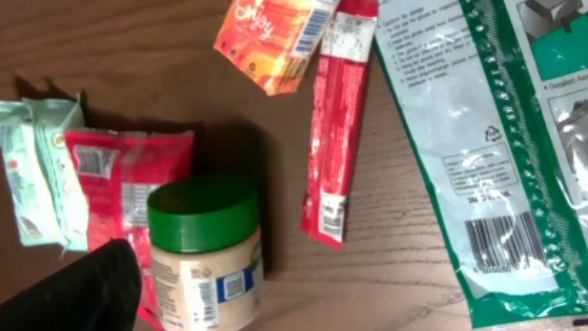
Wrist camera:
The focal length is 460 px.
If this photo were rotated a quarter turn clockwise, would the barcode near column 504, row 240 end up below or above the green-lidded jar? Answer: Below.
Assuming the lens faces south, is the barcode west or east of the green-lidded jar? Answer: West.
